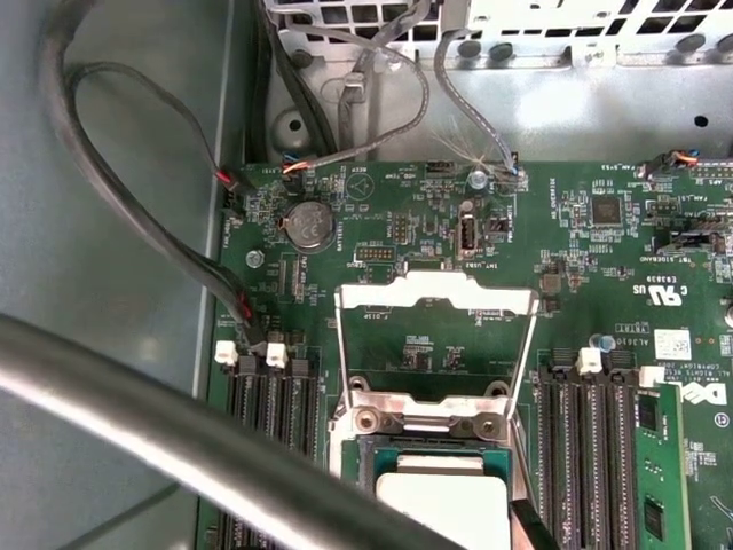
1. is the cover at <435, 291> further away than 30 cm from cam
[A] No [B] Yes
[A]
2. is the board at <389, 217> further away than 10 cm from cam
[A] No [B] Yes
[B]
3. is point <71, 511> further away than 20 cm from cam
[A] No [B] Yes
[A]
